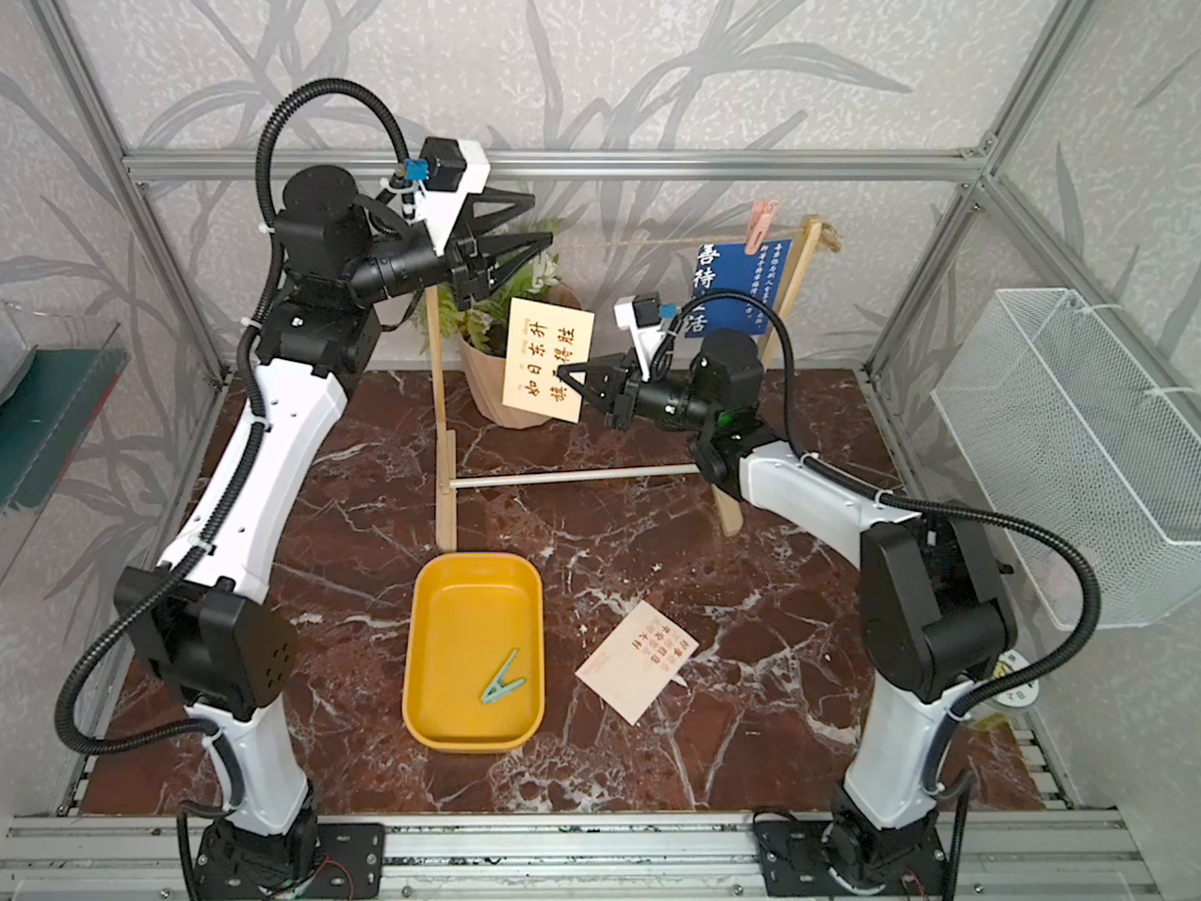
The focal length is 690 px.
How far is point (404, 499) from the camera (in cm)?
105.8
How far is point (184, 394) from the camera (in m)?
1.186
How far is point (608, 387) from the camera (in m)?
0.801
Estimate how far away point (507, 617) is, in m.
0.916
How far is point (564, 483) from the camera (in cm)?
108.6
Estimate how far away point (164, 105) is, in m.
0.910
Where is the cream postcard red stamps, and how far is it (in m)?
(645, 651), 0.898 m
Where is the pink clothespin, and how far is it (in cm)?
(762, 220), 71.0 cm
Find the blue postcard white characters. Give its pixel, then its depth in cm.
(756, 265), 77.6 cm
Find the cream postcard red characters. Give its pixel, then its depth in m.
(543, 338), 0.816 m
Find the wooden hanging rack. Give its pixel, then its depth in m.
(816, 237), 0.734 m
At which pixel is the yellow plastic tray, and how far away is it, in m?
(466, 615), 0.921 m
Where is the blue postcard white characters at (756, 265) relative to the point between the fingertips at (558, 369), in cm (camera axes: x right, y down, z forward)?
21.9, -11.3, -4.9
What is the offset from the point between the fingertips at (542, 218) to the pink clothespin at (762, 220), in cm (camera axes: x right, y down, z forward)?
22.8, -2.1, 7.7
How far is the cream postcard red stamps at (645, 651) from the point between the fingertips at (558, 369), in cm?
38.5
